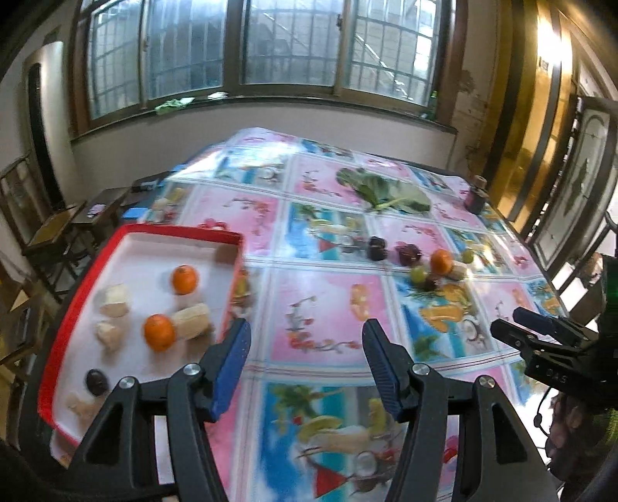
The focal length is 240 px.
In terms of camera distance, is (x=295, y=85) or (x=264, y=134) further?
(x=295, y=85)

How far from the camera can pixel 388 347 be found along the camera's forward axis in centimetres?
9.1

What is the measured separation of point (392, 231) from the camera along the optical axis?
37.7 cm

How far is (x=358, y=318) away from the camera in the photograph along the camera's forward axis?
0.830 feet

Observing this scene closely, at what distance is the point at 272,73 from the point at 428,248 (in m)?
1.383

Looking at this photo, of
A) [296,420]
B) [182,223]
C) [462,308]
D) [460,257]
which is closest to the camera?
[296,420]

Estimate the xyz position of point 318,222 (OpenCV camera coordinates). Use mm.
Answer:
(19, -62, 374)

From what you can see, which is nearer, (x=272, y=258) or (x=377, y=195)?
(x=272, y=258)

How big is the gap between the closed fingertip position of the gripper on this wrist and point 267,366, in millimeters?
105

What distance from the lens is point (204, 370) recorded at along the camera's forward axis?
7.5 cm

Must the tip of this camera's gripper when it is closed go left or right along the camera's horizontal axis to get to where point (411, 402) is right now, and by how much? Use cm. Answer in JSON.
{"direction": "right", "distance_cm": 3.5}

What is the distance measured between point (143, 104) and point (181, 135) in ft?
1.441

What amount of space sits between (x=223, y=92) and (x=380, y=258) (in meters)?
1.385

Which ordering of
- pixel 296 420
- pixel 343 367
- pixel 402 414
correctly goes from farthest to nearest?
pixel 343 367 → pixel 296 420 → pixel 402 414

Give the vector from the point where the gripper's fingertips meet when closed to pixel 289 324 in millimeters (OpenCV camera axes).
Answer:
(-18, 31, 112)

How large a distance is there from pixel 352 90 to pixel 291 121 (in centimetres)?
42.2

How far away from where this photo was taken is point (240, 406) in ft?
0.572

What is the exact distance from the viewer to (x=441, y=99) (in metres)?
1.002

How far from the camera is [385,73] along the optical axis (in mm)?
1105

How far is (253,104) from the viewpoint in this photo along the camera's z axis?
1.071 meters

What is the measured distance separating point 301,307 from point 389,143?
131.2 centimetres

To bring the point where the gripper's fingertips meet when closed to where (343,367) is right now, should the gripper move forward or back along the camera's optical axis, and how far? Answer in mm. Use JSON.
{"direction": "forward", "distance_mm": 80}

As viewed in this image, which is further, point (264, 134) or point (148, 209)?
point (264, 134)

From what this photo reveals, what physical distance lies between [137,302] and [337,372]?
0.238m

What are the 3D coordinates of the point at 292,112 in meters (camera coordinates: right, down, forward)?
(-0.078, -0.807, 1.112)

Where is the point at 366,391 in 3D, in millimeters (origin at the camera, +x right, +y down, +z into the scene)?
(56, 121, 192)

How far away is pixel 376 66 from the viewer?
3.529 feet
